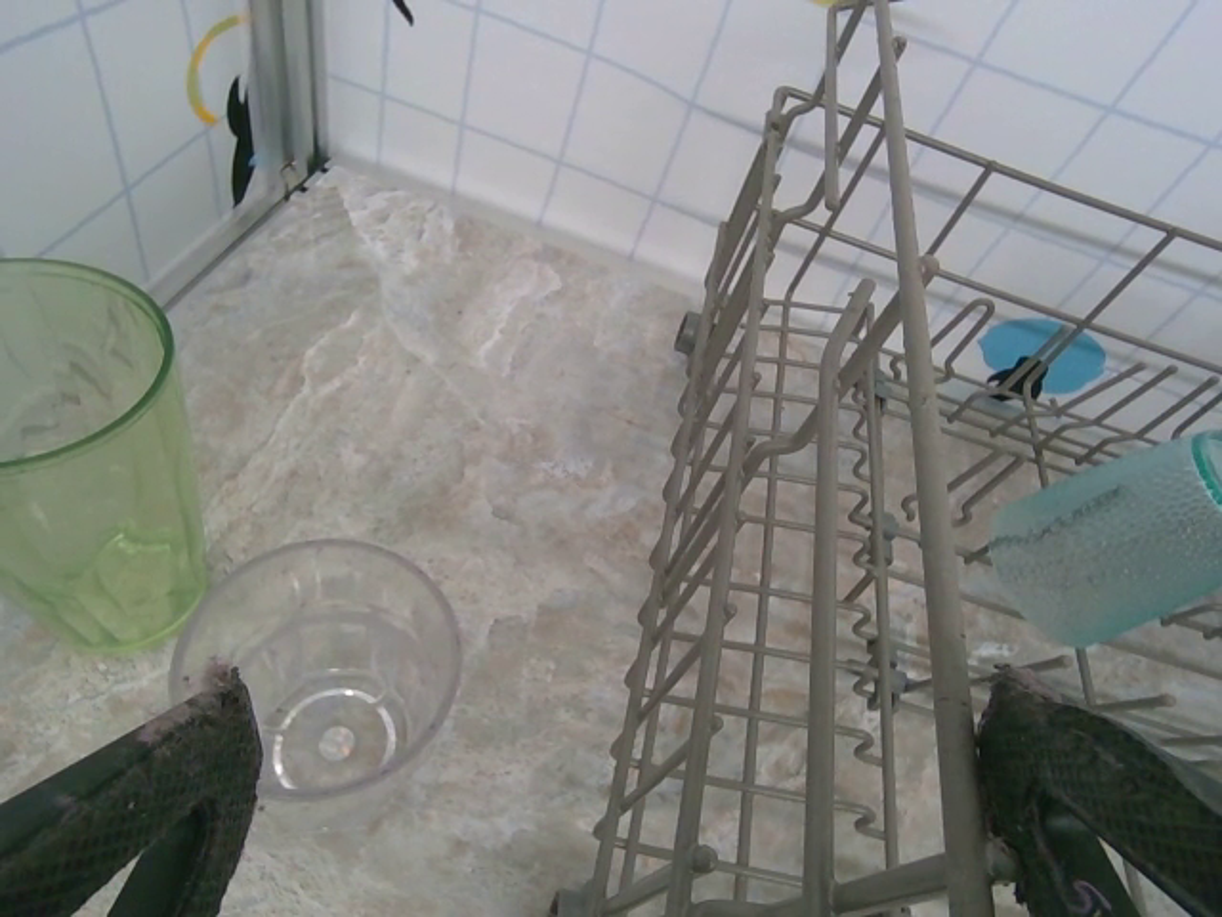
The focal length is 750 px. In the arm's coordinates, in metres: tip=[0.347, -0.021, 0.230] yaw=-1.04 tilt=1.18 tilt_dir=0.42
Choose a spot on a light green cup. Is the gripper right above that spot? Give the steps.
Light green cup: at (86, 461)
Going straight down, the gripper lands: below the image
Gap right in the image ≈ -0.123 m
Gap up in the image ≈ 0.092 m
Image right, in the arm's axes = (cos(yaw), sin(yaw)) = (cos(-1.04), sin(-1.04)) = (0.506, -0.862)
Image up, in the arm's axes = (-sin(yaw), cos(yaw)) = (0.862, 0.506)
Move = gap right * image right + gap up * image up = -0.123 * (0.506, -0.862) + 0.092 * (0.862, 0.506) = (0.017, 0.153) m
Goal = tip + move = (0.347, -0.021) + (0.017, 0.153) = (0.364, 0.132) m
Length of the move = sqrt(0.017^2 + 0.153^2) = 0.154 m
Lined up (within 0.02 m)? 0.154 >= 0.02, so no
